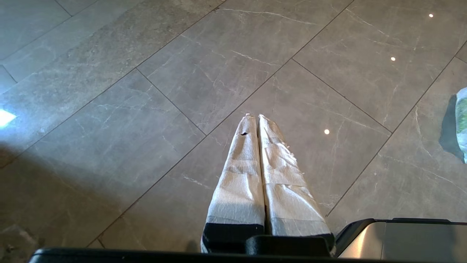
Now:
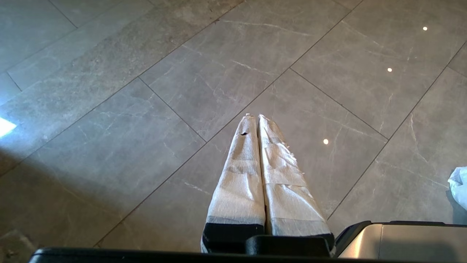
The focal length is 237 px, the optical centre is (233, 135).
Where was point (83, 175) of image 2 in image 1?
[82, 169]
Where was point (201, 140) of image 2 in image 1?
[200, 133]
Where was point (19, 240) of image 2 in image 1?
[19, 234]
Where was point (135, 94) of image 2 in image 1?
[133, 85]
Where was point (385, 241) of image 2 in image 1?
[389, 240]
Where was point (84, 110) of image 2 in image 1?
[81, 102]
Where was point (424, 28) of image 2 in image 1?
[430, 15]
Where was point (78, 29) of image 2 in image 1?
[73, 18]
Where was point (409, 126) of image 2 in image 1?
[414, 119]
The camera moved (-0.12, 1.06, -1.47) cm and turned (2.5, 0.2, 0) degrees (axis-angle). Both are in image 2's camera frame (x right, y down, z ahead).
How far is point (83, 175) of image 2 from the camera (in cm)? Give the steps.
Same point in image 1: (82, 169)
Lens distortion: small
Corrected for the turn = (82, 169) rotated by (-2.5, -0.2, 0) degrees = (80, 180)
Disparity in y = 180 - 175 = 5 px, too small to triangulate
Estimated depth ~ 70.9 cm
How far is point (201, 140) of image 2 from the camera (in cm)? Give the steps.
Same point in image 1: (200, 133)
Lens distortion: small
Corrected for the turn = (200, 133) rotated by (-2.5, -0.2, 0) degrees = (199, 143)
Disparity in y = 143 - 140 = 3 px, too small to triangulate
Estimated depth ~ 75.1 cm
